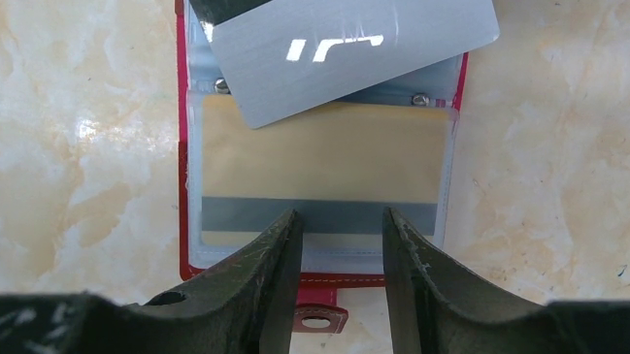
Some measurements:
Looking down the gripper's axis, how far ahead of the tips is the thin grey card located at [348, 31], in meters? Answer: 0.033 meters
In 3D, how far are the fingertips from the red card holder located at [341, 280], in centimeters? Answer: 3.4 centimeters
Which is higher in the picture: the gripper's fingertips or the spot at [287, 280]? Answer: the gripper's fingertips
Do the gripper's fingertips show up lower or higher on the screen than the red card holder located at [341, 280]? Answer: higher
